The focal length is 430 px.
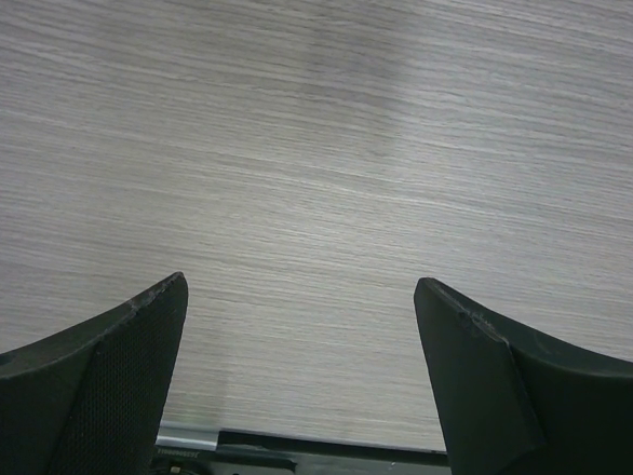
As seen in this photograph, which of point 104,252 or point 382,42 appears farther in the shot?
point 104,252

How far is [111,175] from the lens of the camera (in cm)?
24.0

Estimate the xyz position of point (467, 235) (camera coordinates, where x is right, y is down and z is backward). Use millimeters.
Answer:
(94, -1, -265)

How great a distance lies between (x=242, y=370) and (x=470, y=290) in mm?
173

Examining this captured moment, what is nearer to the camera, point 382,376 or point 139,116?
point 139,116

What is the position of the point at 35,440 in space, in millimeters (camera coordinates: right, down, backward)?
(-43, 31, -65)

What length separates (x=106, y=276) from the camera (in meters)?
0.273

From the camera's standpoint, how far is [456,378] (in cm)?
11.0

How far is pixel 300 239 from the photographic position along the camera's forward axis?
0.263 meters

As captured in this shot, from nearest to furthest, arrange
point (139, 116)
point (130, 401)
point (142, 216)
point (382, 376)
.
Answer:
point (130, 401)
point (139, 116)
point (142, 216)
point (382, 376)

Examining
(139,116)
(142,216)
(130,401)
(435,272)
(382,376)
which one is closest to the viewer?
(130,401)

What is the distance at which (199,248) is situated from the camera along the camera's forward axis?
26.5 cm

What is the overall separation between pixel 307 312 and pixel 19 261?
187mm

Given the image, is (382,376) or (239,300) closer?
(239,300)

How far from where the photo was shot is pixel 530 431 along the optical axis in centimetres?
7.4

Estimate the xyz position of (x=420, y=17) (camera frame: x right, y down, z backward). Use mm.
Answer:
(51, -108, -205)

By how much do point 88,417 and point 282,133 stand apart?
178 mm

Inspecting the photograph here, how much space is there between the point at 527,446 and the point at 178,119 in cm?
21.3

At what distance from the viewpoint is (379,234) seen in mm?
263

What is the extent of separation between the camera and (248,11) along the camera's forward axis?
0.661 ft

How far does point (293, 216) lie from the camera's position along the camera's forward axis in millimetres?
256

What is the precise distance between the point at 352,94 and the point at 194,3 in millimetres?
88

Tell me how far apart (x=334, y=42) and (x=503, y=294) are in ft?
0.644
